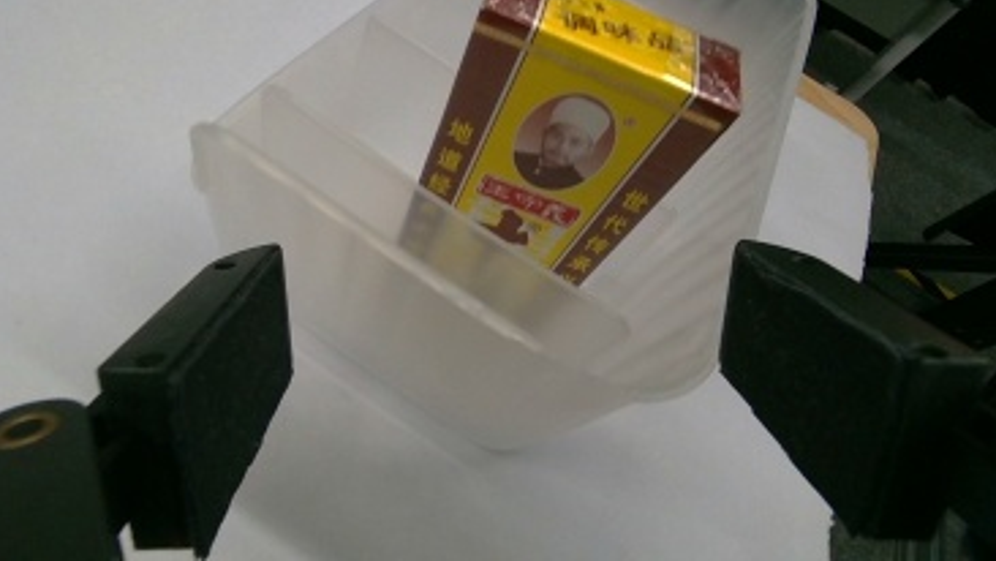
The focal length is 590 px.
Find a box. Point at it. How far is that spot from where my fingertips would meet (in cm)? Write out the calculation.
Where the fingertips would meet: at (503, 268), depth ~ 11.2 cm
Box: at (594, 99), depth ~ 13.2 cm
Ahead = object depth - fingertip depth = 13.2 - 11.2 = 2.0 cm
Right of the fingertips ~ 2.2 cm
Down from the fingertips ~ -3.6 cm
Distance = sqrt(ahead**2 + right**2 + down**2) = sqrt(2.0**2 + 2.2**2 + (-3.6)**2) = 4.7 cm
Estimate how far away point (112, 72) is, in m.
0.238
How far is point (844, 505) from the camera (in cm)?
7.0
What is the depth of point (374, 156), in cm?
16.7
